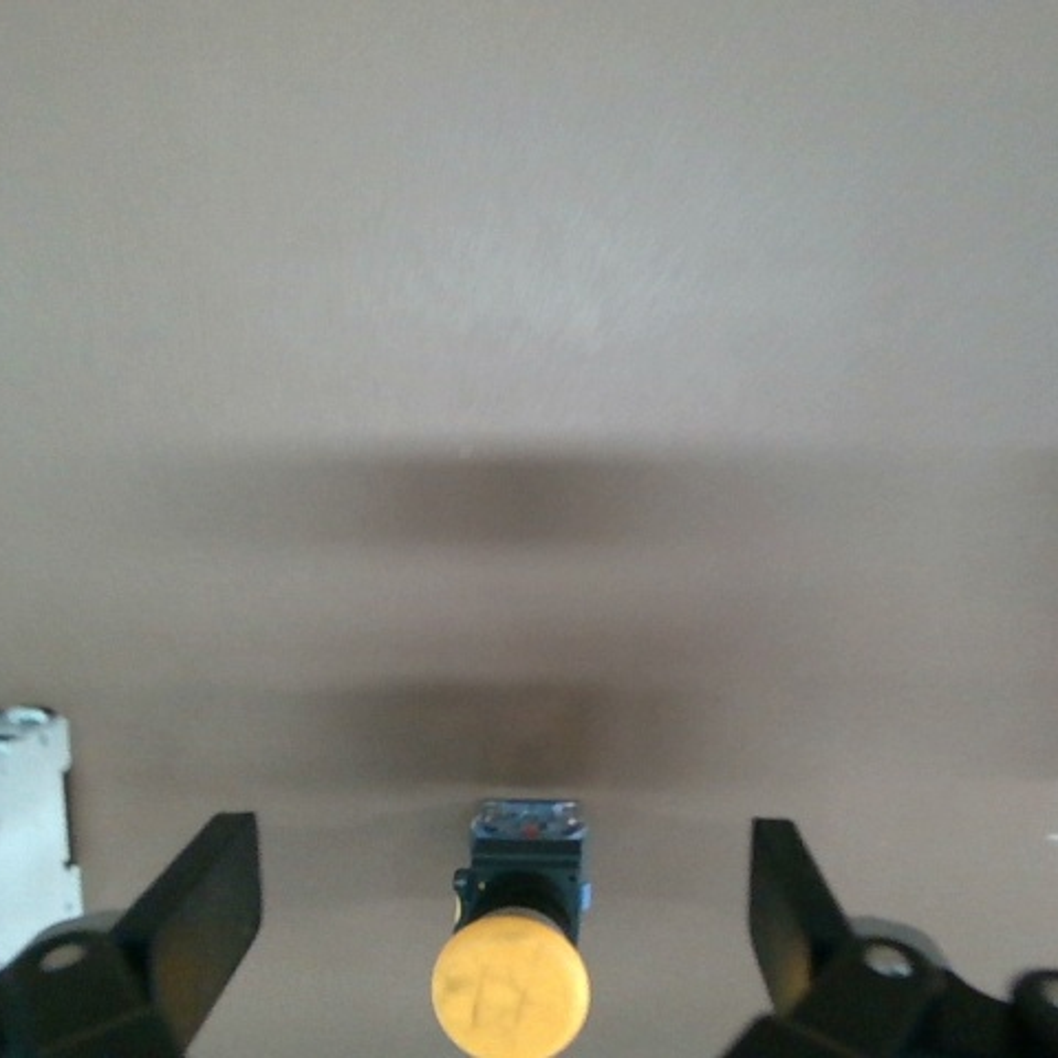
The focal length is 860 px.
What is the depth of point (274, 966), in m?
0.287
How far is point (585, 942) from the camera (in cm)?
28.8
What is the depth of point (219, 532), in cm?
26.4
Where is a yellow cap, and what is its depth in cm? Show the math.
Location: (508, 975)
Edge pixels: (433, 985), (587, 985)
Span in pixels = 587 - 433 = 154 px
Real span ≈ 3.7 cm
Depth = focal length · real span / span in pixels = 860 · 3.7 / 154 = 20.7 cm
